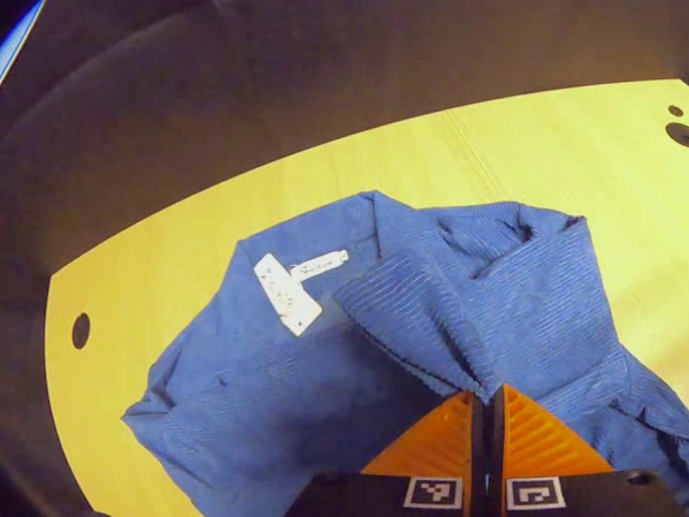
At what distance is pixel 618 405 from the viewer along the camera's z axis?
190 mm

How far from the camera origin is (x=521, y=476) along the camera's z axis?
7.2 centimetres

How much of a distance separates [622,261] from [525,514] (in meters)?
0.30

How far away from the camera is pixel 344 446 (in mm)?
251

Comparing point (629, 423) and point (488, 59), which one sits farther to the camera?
point (488, 59)

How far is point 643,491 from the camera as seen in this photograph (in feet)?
0.15

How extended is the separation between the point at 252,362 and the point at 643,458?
1.080 ft

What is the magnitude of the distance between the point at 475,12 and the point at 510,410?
1.153 feet

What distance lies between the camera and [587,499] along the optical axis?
5.1 centimetres

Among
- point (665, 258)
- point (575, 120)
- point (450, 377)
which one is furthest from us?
point (575, 120)

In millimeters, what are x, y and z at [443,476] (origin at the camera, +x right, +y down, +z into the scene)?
(20, 65, 80)

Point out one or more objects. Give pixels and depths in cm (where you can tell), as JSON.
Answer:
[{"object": "sleeve", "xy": [439, 313]}, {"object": "blue shirt", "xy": [267, 394], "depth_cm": 28.7}, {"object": "white label", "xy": [290, 284]}]

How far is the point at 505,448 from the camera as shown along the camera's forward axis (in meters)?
0.09

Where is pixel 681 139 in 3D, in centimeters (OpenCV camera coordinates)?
(39.8, -18.2, 29.1)

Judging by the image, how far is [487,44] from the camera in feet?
0.95

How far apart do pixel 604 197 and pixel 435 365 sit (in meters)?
0.28

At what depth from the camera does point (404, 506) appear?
64 millimetres

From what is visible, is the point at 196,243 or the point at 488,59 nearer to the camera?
the point at 488,59
